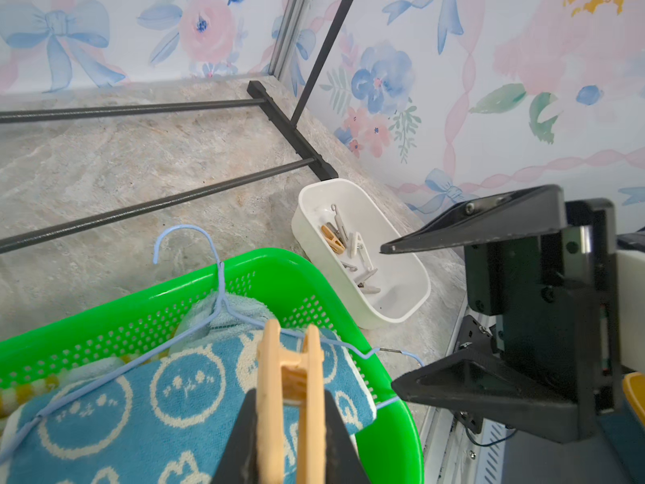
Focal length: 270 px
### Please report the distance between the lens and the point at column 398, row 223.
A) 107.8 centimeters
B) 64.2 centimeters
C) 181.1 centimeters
B

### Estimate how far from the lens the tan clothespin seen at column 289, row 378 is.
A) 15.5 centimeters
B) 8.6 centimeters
B

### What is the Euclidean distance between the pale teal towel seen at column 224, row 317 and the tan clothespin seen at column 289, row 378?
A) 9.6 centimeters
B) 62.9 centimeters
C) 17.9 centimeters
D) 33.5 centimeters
C

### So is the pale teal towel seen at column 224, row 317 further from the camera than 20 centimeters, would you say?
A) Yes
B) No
A

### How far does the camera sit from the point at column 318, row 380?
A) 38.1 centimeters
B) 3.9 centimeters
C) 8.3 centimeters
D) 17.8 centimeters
C

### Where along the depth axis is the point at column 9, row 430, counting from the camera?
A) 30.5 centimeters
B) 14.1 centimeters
B

